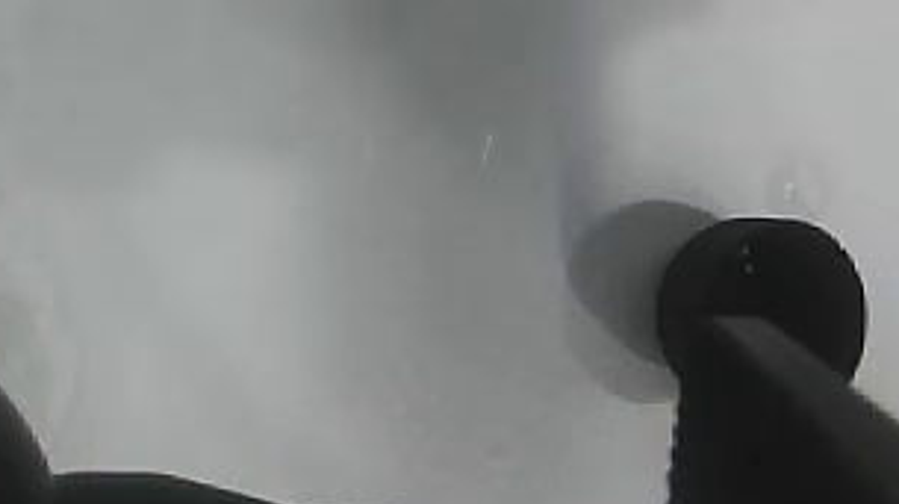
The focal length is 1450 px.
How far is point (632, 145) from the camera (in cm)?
38.1
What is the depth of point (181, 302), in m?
0.335
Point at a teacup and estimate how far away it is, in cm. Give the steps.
Location: (761, 293)
Edges: (655, 301), (864, 297)
Size in pixels = sqrt((864 - 655)^2 + (301 - 297)^2) = 209 px
Physical size ≈ 5.5 cm
Depth = focal length * physical size / size in pixels = 1450 * 5.5 / 209 = 38.2 cm
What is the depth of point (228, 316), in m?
0.339
